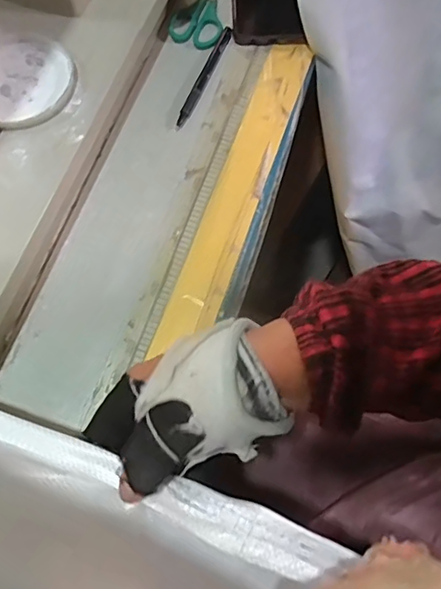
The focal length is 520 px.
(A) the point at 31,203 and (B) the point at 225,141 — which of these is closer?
(A) the point at 31,203

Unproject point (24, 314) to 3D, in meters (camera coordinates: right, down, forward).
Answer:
(-0.158, 0.016, 0.414)

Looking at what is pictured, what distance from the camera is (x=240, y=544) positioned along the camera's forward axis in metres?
0.291

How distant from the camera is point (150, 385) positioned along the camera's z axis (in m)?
0.282

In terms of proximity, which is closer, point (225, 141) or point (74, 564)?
point (74, 564)

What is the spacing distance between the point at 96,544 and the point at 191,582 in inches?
2.32

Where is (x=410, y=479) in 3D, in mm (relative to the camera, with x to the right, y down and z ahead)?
(128, 124, 369)

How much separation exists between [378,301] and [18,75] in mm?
335

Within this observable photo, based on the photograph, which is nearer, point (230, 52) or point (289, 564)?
point (289, 564)

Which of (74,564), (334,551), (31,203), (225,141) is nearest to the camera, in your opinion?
(334,551)

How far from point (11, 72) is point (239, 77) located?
207 mm

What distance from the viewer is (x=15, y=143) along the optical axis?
39.1 centimetres

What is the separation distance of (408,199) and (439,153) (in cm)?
6.2

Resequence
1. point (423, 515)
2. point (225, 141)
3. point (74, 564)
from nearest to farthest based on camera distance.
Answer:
point (74, 564), point (423, 515), point (225, 141)

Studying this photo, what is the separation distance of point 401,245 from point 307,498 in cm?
35.4

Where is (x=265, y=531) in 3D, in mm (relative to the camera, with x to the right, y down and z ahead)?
(23, 126, 289)

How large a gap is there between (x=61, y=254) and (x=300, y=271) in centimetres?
96.3

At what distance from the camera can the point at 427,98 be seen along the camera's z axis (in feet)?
1.814

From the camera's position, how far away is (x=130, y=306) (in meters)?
0.410

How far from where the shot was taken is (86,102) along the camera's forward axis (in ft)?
1.326

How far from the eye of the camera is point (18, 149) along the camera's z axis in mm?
387

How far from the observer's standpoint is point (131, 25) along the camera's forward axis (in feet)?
1.413

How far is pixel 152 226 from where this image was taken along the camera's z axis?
43.3 cm
